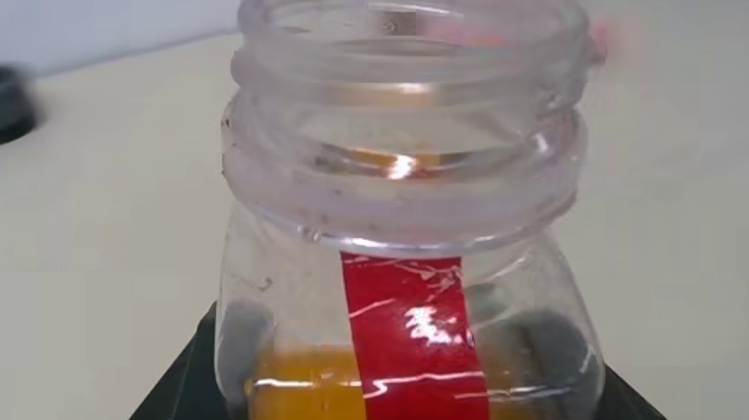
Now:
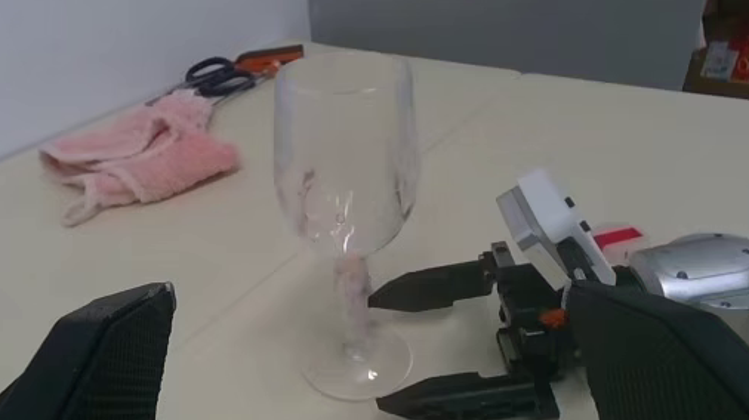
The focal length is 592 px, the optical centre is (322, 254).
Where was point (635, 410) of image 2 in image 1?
on the gripper
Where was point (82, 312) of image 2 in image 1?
on the gripper
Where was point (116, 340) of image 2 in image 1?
on the gripper
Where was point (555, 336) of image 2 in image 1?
out of view
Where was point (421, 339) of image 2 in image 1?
out of view
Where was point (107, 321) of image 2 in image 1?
on the gripper
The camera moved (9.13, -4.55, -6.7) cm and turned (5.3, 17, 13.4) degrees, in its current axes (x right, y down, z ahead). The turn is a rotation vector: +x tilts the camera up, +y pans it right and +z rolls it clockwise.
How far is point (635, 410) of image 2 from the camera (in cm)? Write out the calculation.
Match in image 1: it moves with the camera, so can't triangulate
Depth by eye ≈ 8.2 cm
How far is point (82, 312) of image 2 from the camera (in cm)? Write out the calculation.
Match in image 1: it moves with the camera, so can't triangulate
Depth by eye ≈ 8.0 cm
